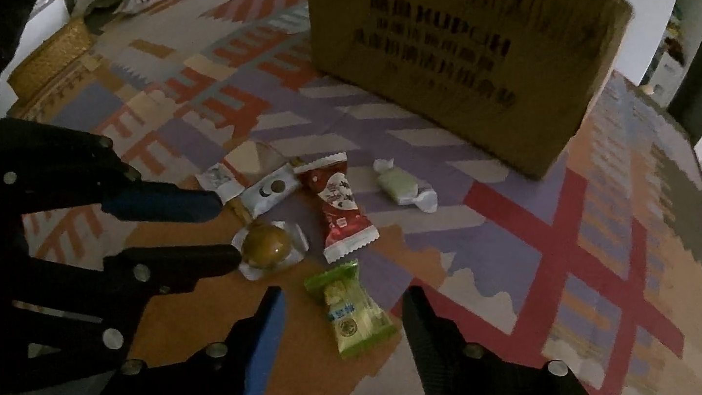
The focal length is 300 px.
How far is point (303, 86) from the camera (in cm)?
26.3
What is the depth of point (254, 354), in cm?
7.7
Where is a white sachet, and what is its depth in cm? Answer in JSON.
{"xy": [269, 191], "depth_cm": 18.7}
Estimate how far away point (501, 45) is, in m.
0.142
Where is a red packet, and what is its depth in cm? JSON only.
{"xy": [340, 203], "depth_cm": 16.9}
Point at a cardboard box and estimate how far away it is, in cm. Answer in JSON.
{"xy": [462, 37], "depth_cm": 15.6}
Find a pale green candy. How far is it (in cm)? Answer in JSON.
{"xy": [401, 186], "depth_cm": 18.6}
